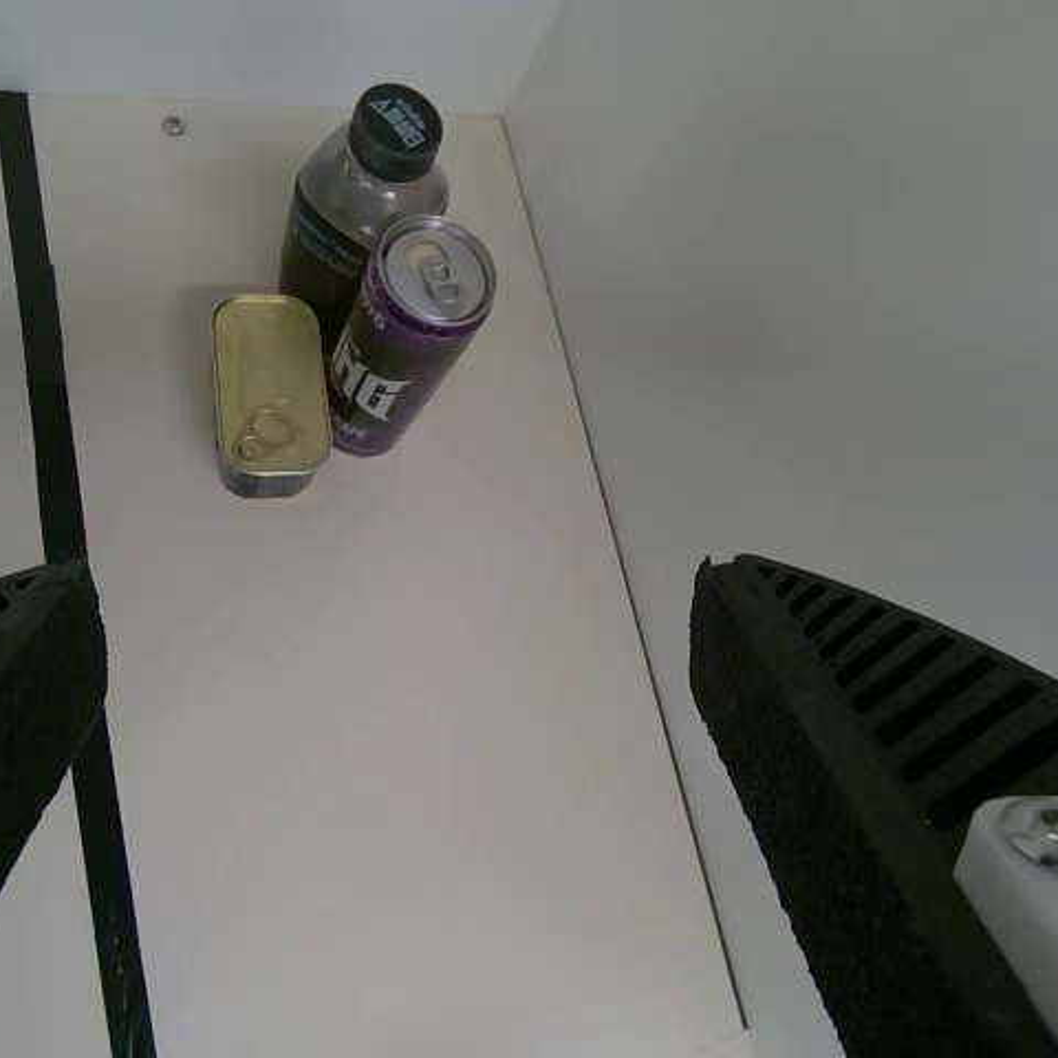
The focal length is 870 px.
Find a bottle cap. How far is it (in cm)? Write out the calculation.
Pixel: (397, 131)
Edges: (380, 176), (410, 88)
Apparent size = sqrt((410 - 380)**2 + (176 - 88)**2) = 93 px
Actual size ~ 4.1 cm
Depth = focal length * actual size / apparent size = 870 * 4.1 / 93 = 38.4 cm
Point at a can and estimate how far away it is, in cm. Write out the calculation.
Pixel: (430, 276)
Edges: (351, 313), (454, 364)
Apparent size = sqrt((454 - 351)**2 + (364 - 313)**2) = 115 px
Actual size ~ 5.2 cm
Depth = focal length * actual size / apparent size = 870 * 5.2 / 115 = 39.3 cm
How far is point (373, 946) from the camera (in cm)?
42.4
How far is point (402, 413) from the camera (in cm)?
44.7
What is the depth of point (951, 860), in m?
0.066
